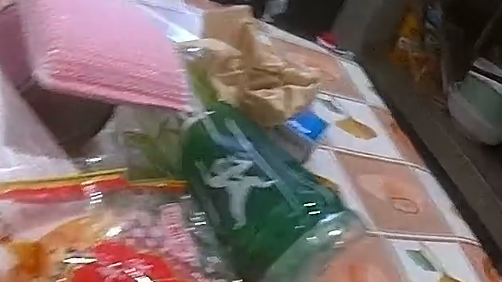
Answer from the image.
- How long would the green bottle be if I held it up to a ruler? In cm, please.
- Approximately 9.8 cm
- Can the hand, opened 8.9 cm, get around the green bottle? True or false?
- True
- What depth does the camera see the green bottle at? In cm, please.
- Approximately 23.5 cm
